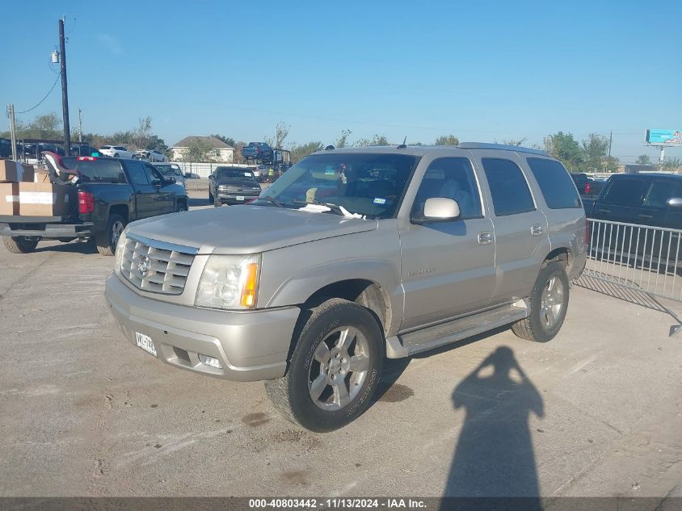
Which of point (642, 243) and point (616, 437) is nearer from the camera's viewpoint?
point (616, 437)

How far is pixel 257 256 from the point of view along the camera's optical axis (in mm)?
3799

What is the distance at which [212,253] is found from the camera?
388cm

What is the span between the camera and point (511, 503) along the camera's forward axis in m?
3.50

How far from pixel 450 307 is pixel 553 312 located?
2.13 metres

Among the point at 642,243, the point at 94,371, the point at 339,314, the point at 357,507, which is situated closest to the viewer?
the point at 357,507

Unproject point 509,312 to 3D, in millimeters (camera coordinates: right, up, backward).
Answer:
(1666, -567, -5944)

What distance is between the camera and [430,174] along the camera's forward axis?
5.13m

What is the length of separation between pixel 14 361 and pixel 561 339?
5.65 metres

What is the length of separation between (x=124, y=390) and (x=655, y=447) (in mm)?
4049

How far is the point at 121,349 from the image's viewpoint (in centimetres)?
584

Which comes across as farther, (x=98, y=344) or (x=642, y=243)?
(x=642, y=243)

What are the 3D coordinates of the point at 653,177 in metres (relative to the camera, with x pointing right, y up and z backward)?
(5.82, 1.46, -11.20)

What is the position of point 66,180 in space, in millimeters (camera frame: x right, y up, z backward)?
(-5257, 1440, -11527)

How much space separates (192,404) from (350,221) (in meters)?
1.88

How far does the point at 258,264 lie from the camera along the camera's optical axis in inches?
149

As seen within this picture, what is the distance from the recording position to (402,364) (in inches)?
227

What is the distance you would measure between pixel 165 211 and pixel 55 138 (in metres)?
52.9

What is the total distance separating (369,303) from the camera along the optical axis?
4.60 m

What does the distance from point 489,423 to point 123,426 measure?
105 inches

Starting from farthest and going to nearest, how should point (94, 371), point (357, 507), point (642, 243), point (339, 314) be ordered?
1. point (642, 243)
2. point (94, 371)
3. point (339, 314)
4. point (357, 507)

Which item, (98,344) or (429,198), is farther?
(98,344)

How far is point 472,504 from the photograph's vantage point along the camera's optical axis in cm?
348
